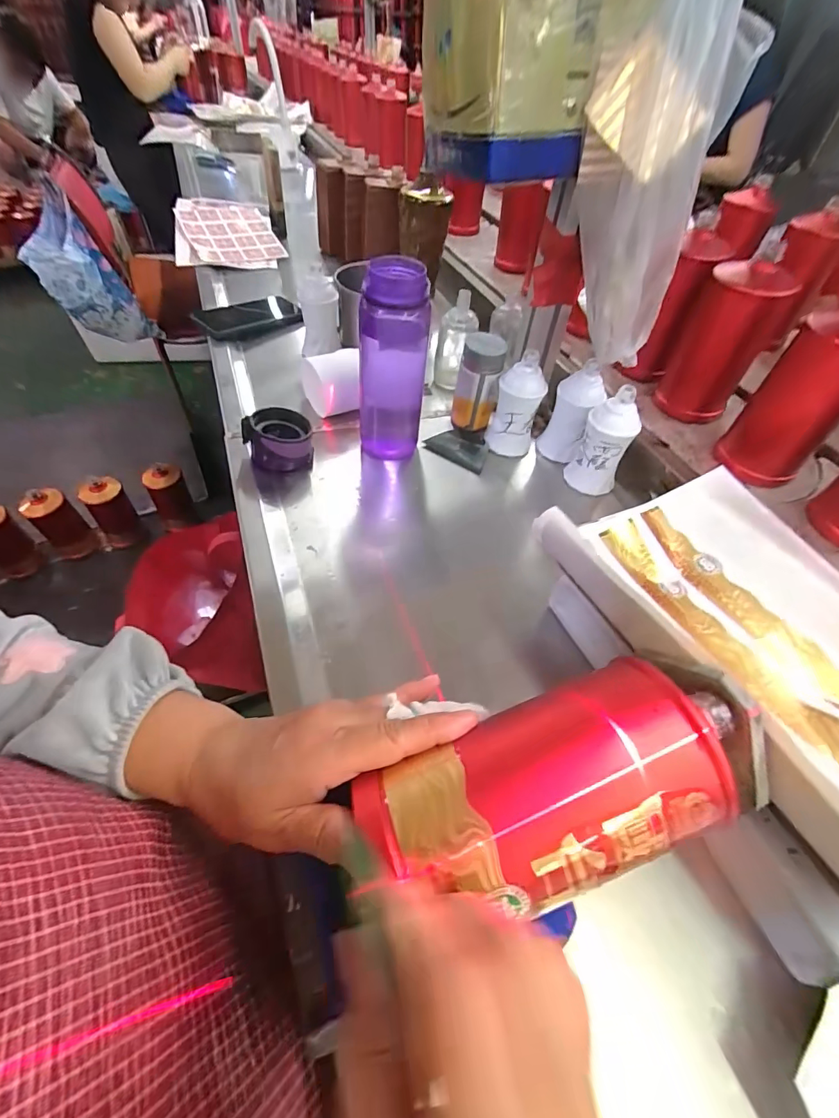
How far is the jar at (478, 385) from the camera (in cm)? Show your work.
Endpoints: (489, 333), (466, 434)
Physical size ≈ 13.2 cm
Size in the image = √((489 − 466)² + (434 − 333)²) = 104 px
Focal length ≈ 450 px
Distance from the camera = focal length × physical size / size in the image = 450 × 13.2 / 104 = 57.1 cm
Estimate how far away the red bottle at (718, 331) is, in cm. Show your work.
Endpoints: (769, 261), (672, 419)
Physical size ≈ 22.5 cm
Size in the image = √((769 − 672)² + (419 − 261)²) = 185 px
Distance from the camera = focal length × physical size / size in the image = 450 × 22.5 / 185 = 54.7 cm
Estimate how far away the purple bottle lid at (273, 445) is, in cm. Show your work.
Endpoints: (242, 439), (312, 439)
Physical size ≈ 8.0 cm
Size in the image = 312 − 242 = 70 px
Distance from the camera = focal length × physical size / size in the image = 450 × 8.0 / 70 = 51.4 cm
